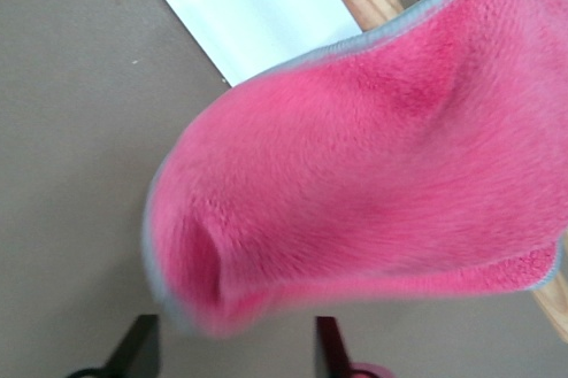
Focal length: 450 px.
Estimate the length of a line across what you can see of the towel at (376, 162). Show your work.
Physical size ~ 9.4 cm
Edge pixels: (319, 49), (443, 296)
Size in pixels = sqrt((443 - 319)**2 + (296 - 49)**2) = 276 px
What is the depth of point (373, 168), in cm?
13.8
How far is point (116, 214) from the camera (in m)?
0.259
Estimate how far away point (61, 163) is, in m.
0.248
